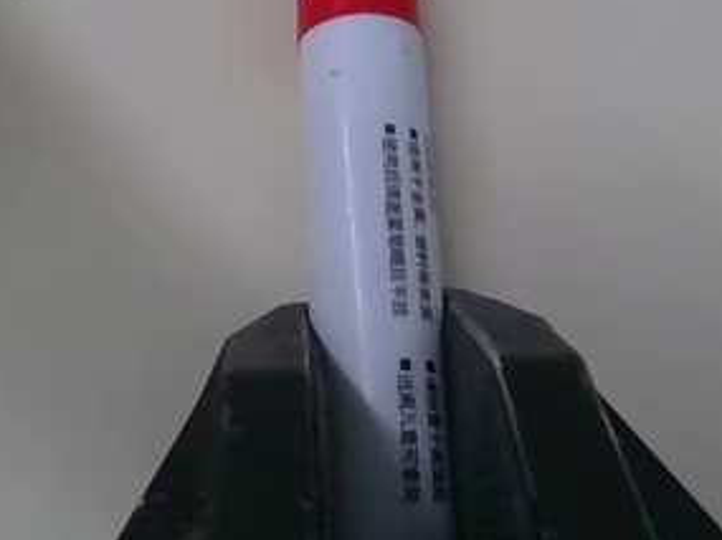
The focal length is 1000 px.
> Between the red marker near (x=355, y=105) and the surface at (x=505, y=533), which is further from where the shot was taken?
the red marker near (x=355, y=105)
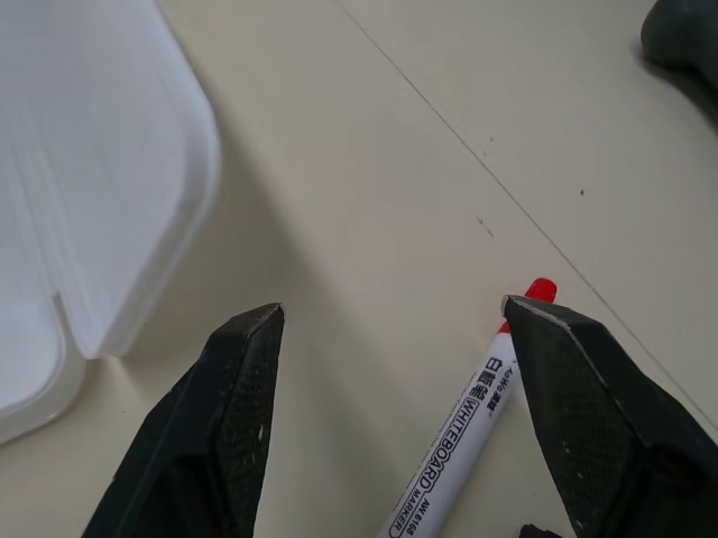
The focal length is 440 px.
> Between the red marker near (x=467, y=432) and the surface at (x=210, y=434), which is further from where the shot was taken?
the red marker near (x=467, y=432)
